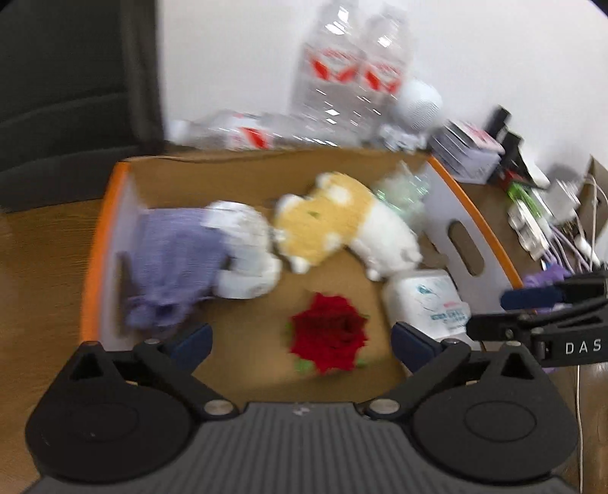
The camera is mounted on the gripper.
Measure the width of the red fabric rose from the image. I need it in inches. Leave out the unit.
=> 2.0
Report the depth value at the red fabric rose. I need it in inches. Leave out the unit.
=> 7.7
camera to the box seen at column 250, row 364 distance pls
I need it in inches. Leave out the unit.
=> 7.7
